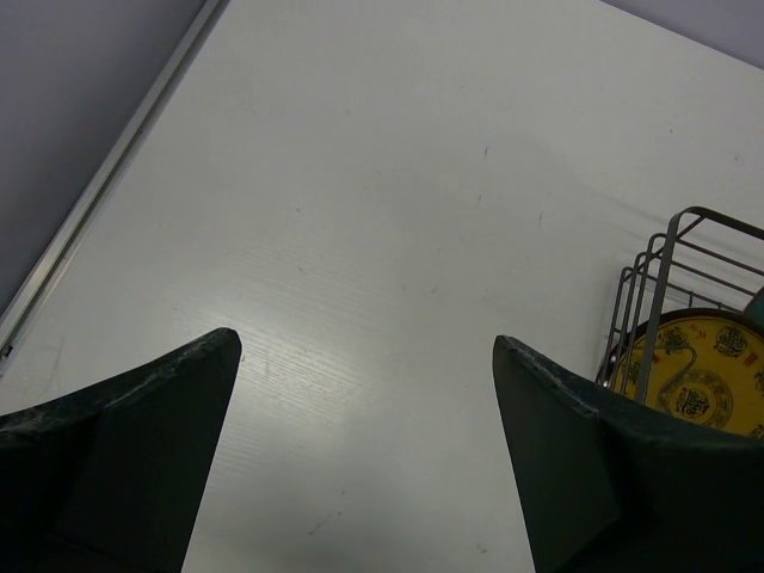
Is the yellow plate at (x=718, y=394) right of the gripper or left of it?
[1] right
[2] left
=> [1] right
